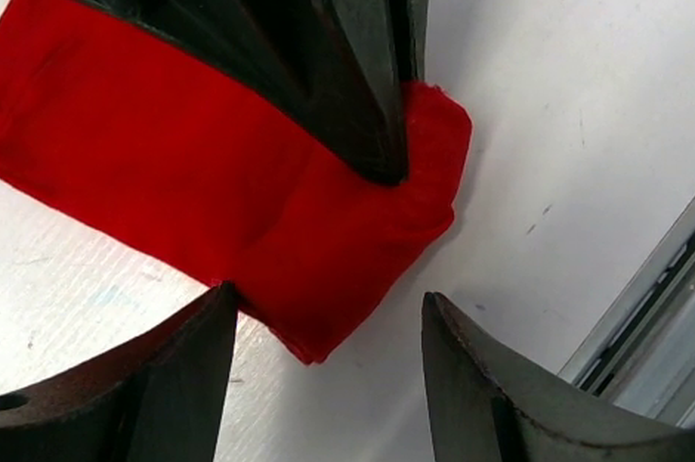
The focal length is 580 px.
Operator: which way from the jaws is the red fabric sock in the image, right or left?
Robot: left
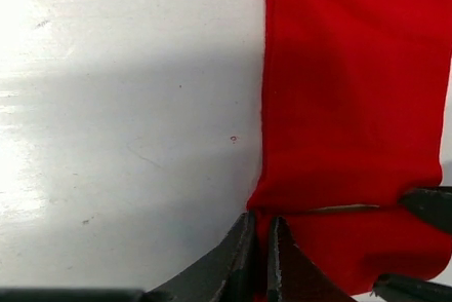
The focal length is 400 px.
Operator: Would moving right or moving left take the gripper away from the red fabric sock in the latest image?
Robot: left
